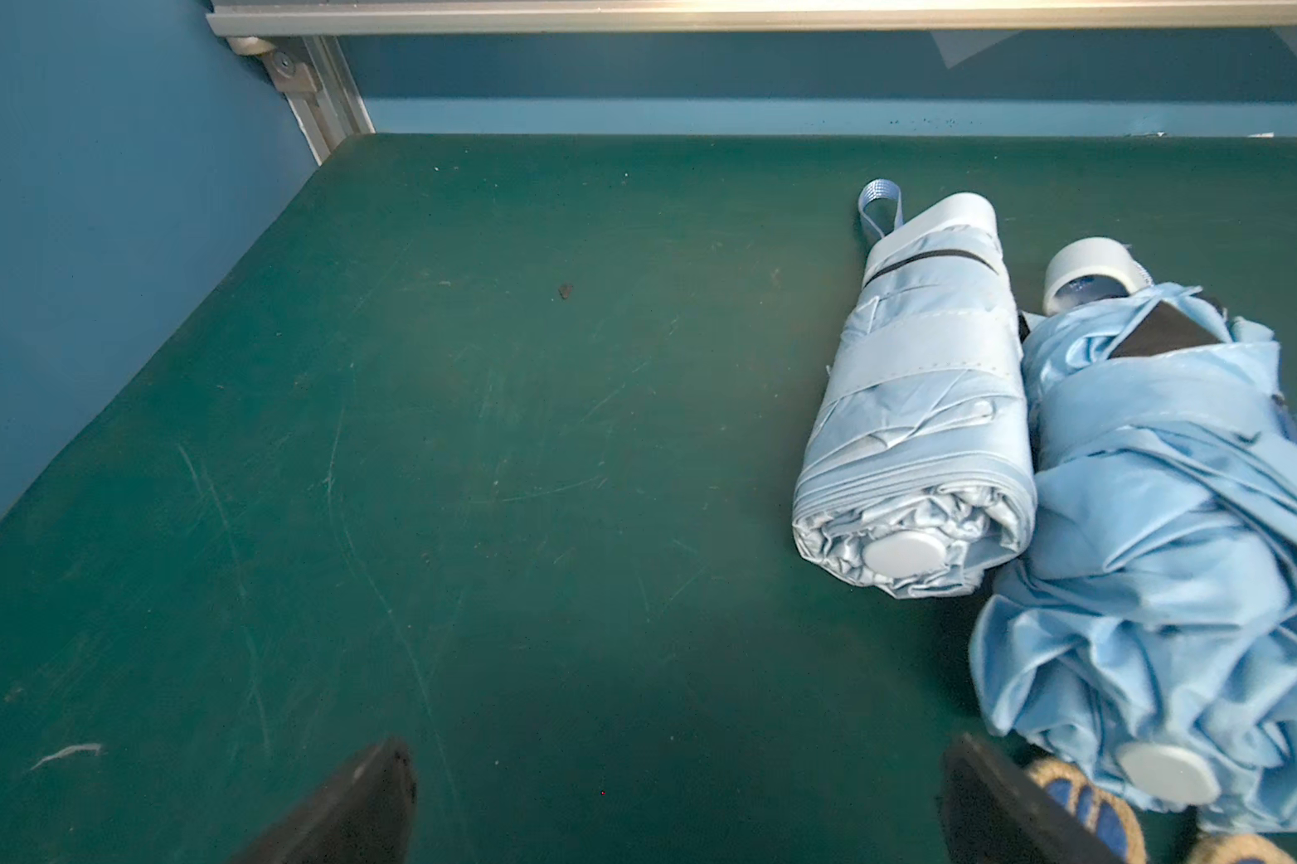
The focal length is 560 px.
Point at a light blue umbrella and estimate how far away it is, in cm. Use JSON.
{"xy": [1218, 638], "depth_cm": 10.7}
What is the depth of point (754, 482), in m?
0.20
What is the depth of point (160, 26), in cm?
28.9
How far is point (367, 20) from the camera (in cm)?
30.8
